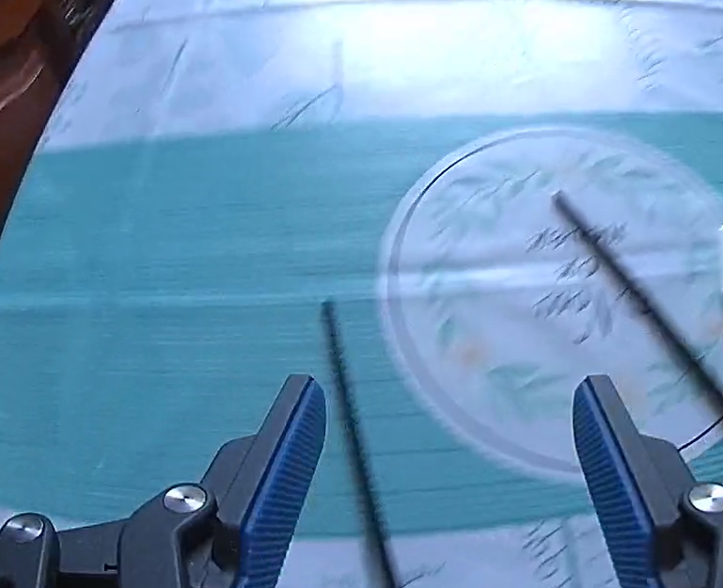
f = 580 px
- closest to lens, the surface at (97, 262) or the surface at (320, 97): the surface at (97, 262)
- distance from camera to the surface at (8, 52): 0.429 meters
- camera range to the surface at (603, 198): 0.281 meters
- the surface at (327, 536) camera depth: 0.213 meters
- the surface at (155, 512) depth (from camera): 0.079 meters
